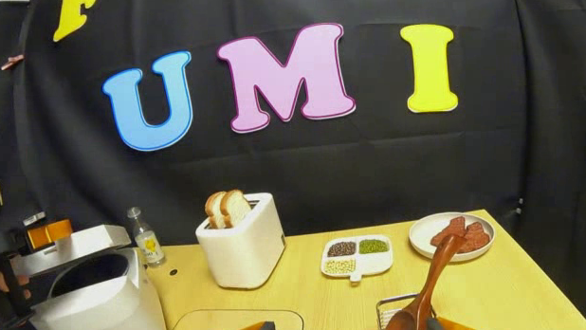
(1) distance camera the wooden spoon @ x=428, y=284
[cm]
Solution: 33.1 cm.
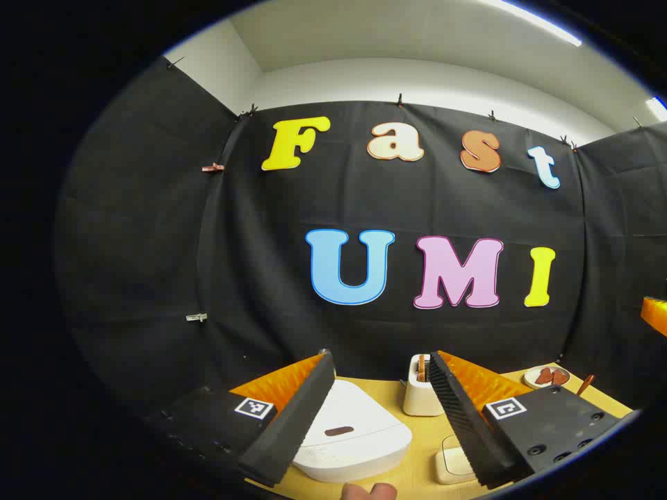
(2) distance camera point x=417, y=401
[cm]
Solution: 41.4 cm.
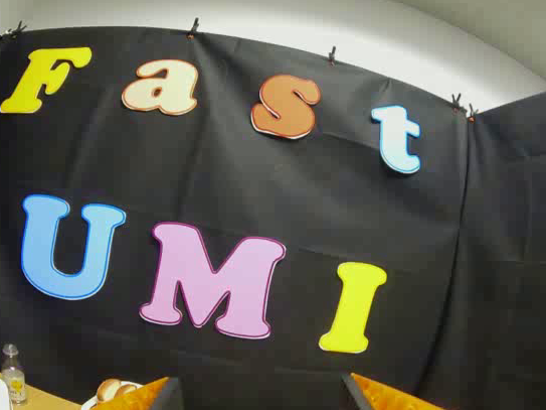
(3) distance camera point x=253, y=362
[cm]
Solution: 76.7 cm.
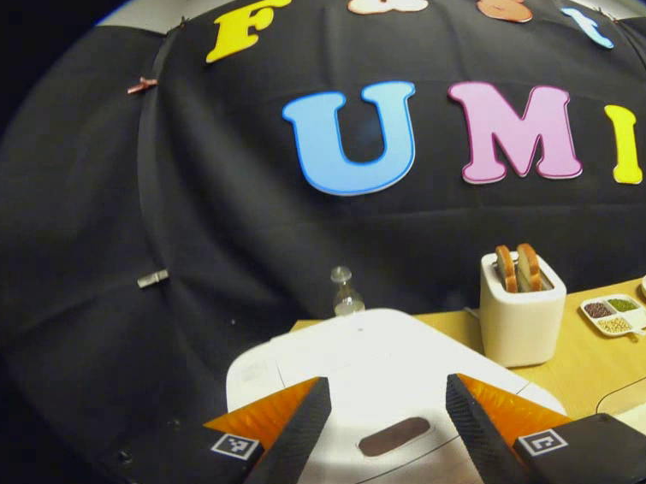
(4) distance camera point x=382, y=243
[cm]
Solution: 64.7 cm.
